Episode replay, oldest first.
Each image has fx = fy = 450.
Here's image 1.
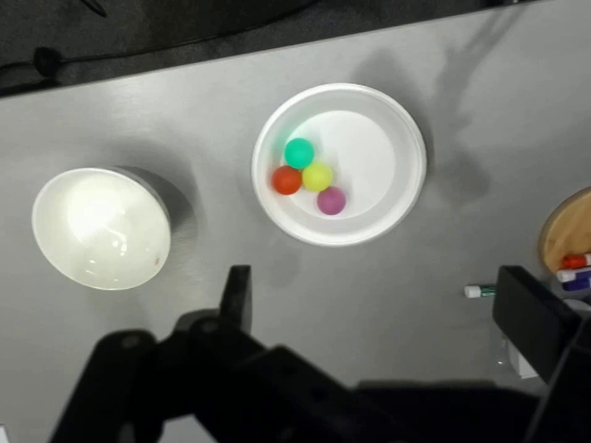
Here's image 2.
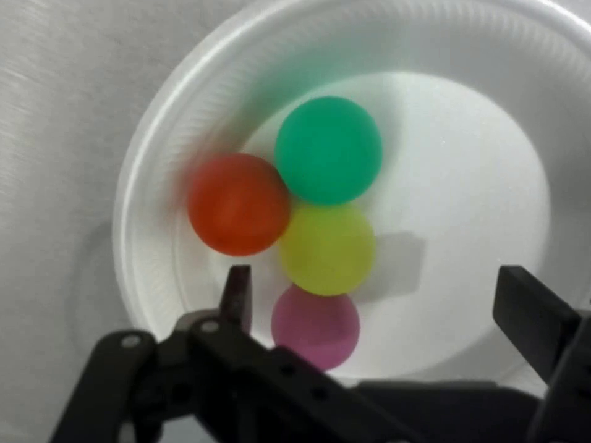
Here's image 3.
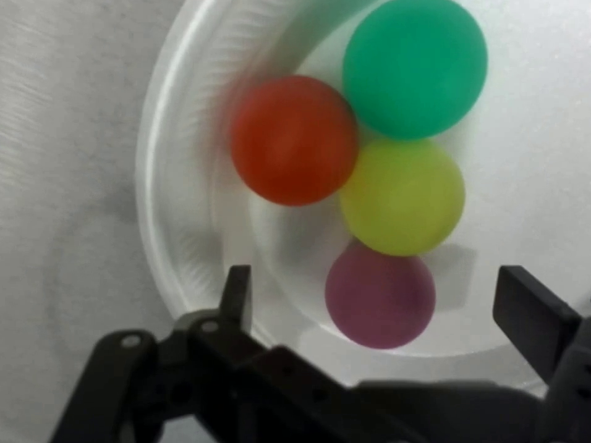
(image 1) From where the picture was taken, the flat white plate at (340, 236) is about 63.4 centimeters away.
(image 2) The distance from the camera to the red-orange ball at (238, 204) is 15.9 centimeters.
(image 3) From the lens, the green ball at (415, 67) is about 11.7 centimeters away.
